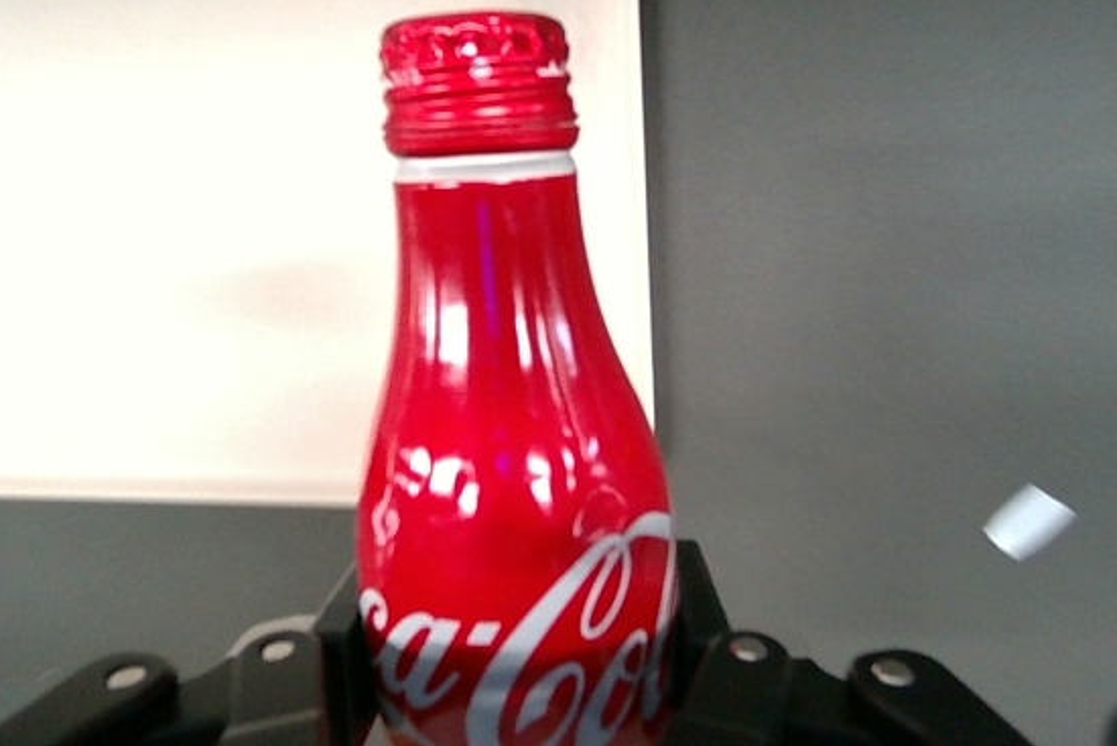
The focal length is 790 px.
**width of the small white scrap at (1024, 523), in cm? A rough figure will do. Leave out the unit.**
3

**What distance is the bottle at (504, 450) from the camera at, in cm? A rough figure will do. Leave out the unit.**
10

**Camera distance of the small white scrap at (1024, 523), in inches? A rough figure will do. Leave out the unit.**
12

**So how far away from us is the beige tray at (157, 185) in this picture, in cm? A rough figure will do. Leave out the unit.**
33

